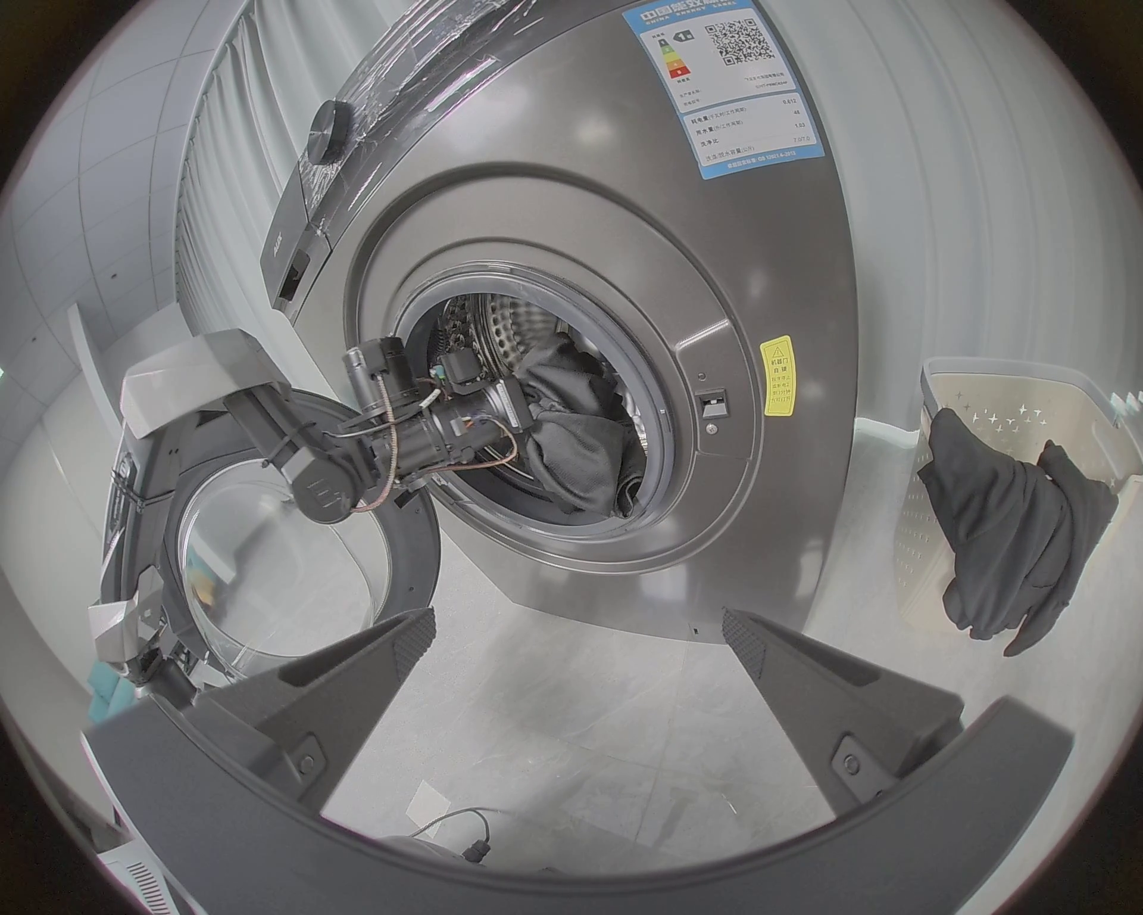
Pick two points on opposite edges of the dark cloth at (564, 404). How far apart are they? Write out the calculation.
True size ≈ 18.1 cm
Opposite edges: (540, 342), (607, 515)
Apparent size = √((607 − 540)² + (515 − 342)²) = 186 px
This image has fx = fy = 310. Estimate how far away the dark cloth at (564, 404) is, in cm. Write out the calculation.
Distance = focal length × true size ÷ apparent size = 310 × 18.1 ÷ 186 = 30.2 cm
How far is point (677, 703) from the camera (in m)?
0.41
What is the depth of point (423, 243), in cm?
20.6
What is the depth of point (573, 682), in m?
0.51
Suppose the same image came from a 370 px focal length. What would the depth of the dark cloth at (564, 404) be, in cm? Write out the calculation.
Distance = focal length × true size ÷ apparent size = 370 × 18.1 ÷ 186 = 36.0 cm
